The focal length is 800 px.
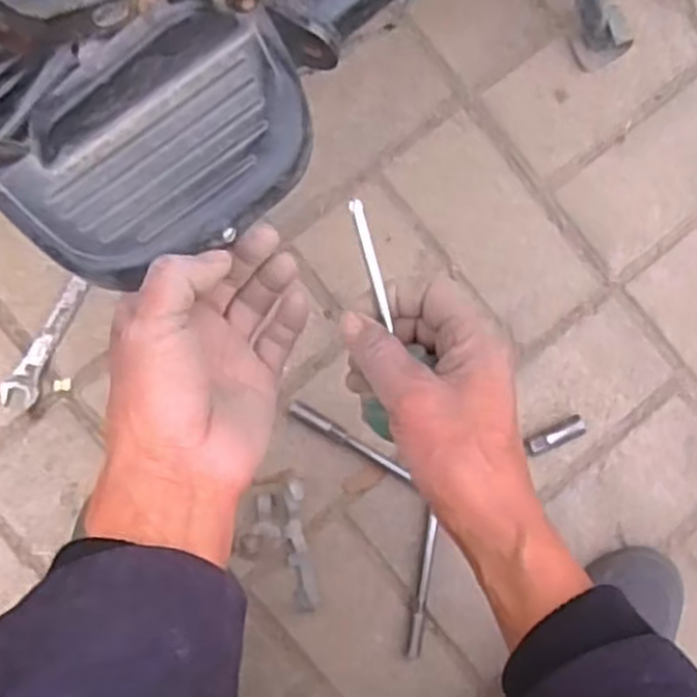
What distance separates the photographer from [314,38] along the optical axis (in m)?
0.430

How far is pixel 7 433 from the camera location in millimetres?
655

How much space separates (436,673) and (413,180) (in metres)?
0.406

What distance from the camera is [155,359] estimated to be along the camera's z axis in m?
0.356

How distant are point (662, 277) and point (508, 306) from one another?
0.445 ft

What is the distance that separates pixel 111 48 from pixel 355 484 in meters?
0.372

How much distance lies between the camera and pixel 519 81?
698mm

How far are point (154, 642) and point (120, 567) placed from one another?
3.7 centimetres

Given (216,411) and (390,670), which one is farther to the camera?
(390,670)

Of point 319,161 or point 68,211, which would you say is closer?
point 68,211

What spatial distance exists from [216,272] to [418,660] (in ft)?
1.248

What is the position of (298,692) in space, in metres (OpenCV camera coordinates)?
(-0.042, 0.276, 0.618)

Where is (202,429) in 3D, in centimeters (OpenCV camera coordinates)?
(-6.3, 3.7, 36.0)

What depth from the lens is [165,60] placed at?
388 millimetres

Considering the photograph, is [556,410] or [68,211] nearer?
[68,211]

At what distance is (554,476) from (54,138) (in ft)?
1.427

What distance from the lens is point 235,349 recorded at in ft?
1.398

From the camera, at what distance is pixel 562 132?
0.691 metres

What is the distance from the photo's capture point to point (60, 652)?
284 millimetres

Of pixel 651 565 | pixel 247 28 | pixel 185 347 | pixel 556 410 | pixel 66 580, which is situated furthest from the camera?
pixel 556 410

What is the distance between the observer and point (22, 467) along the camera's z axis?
2.132ft

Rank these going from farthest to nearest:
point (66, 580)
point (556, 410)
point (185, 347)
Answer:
1. point (556, 410)
2. point (185, 347)
3. point (66, 580)

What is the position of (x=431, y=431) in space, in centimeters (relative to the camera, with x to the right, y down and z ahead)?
(3.8, 3.8, 35.5)
